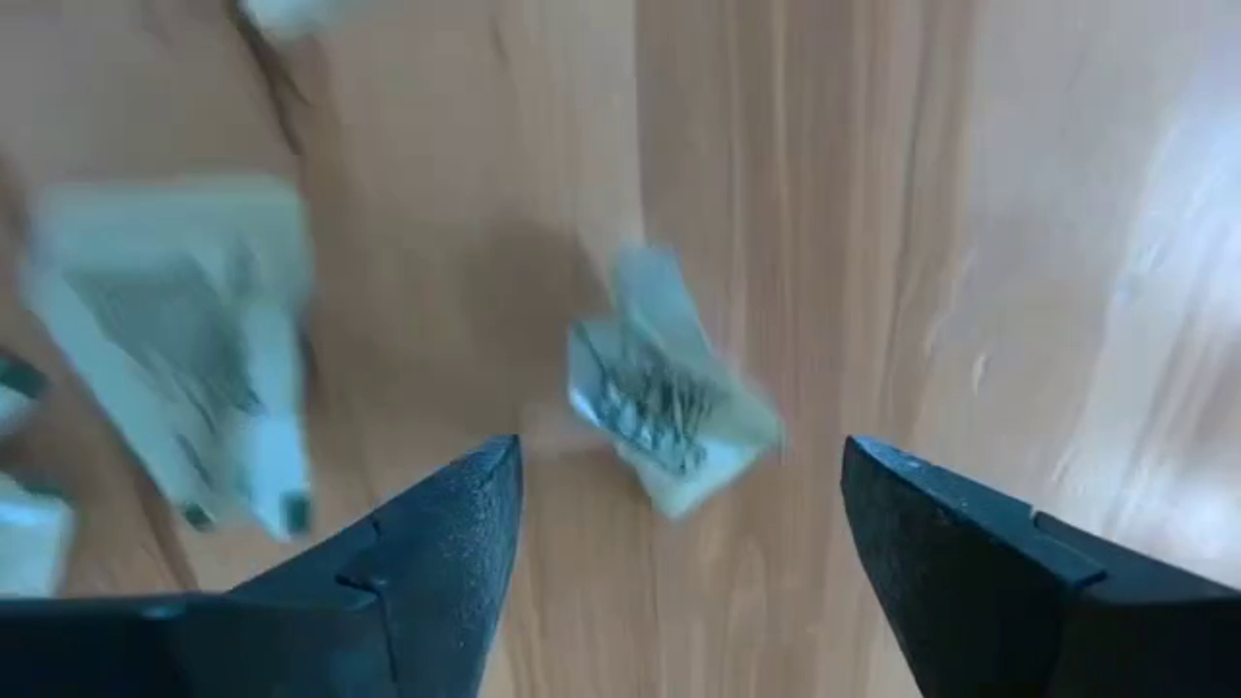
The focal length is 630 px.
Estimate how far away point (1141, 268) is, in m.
0.114
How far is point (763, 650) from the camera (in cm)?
14.0
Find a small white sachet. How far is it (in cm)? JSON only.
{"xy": [687, 419], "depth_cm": 10.4}
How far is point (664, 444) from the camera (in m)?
0.104
